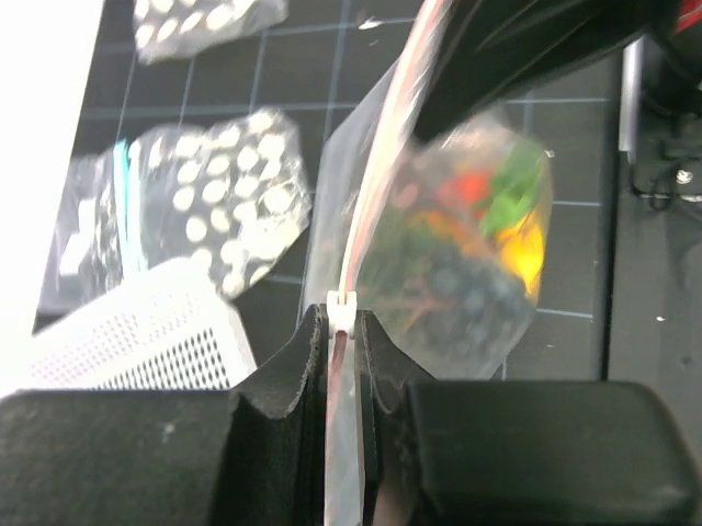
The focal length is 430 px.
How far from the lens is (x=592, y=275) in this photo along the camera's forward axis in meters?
0.390

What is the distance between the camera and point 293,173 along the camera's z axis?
0.491 meters

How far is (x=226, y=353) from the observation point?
0.378m

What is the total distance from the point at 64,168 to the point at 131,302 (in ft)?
1.028

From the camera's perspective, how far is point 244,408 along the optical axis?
0.040m

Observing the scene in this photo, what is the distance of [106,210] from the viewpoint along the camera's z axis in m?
0.563

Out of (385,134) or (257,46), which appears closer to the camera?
(385,134)

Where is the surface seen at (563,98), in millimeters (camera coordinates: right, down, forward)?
(209, -166, 422)

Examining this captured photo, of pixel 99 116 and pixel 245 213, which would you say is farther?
pixel 99 116

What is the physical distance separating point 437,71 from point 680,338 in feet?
1.175

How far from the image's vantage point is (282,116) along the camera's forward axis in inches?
20.48

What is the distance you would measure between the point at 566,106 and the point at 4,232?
71.5 cm

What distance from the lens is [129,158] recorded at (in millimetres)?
573

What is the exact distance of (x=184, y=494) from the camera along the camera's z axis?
30 millimetres

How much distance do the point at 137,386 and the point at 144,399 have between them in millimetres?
563

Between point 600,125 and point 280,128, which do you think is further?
point 280,128

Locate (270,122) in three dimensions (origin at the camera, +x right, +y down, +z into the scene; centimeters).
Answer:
(-9.9, -17.3, 51.8)

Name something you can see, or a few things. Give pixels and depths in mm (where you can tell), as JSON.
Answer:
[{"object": "small white slider", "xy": [344, 311], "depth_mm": 139}, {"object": "pink zipper", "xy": [378, 175]}]
